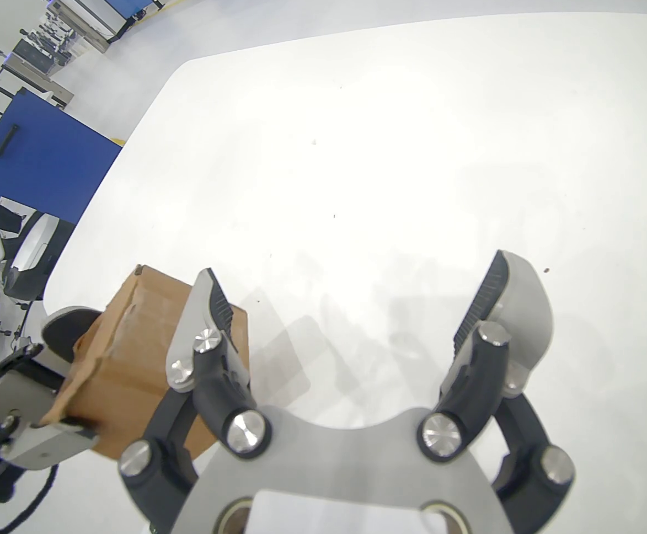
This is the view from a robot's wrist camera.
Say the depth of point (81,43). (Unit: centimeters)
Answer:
Somewhere near 386.7 centimeters.
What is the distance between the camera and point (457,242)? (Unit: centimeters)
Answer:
Close to 19.3 centimeters.
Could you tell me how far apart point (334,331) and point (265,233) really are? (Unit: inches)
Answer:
5.3 inches
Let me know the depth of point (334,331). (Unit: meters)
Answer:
Its depth is about 0.218 meters.
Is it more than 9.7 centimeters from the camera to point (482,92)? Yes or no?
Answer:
Yes
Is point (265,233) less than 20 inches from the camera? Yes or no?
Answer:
Yes
